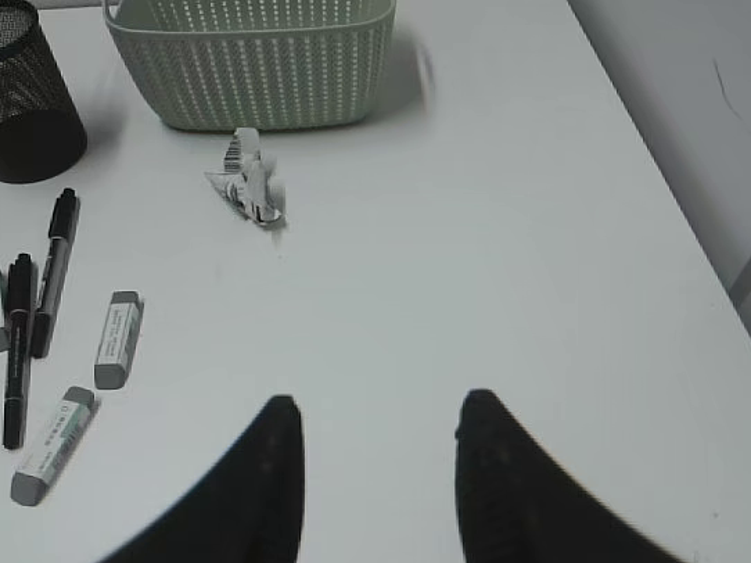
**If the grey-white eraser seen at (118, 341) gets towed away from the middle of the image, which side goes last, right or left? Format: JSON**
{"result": "right"}

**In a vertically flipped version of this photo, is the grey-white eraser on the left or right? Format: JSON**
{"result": "left"}

